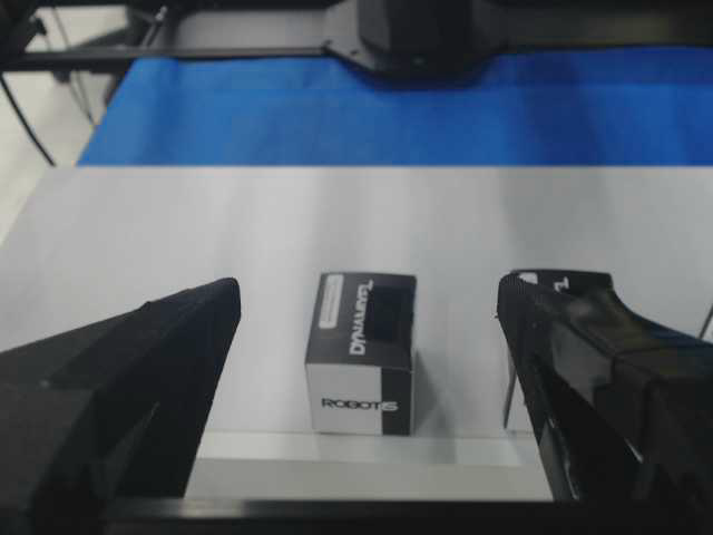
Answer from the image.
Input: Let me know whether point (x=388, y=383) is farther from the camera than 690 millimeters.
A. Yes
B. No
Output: B.
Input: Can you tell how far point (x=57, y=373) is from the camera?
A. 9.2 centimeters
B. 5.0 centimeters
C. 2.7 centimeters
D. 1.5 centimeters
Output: A.
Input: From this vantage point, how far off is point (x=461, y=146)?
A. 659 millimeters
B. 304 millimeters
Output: A.
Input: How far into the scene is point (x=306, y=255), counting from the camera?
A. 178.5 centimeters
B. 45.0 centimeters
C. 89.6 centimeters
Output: B.
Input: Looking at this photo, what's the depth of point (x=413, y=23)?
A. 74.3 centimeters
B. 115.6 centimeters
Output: A.
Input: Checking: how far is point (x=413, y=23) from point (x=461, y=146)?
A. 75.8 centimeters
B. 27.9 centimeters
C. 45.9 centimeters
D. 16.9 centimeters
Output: D.
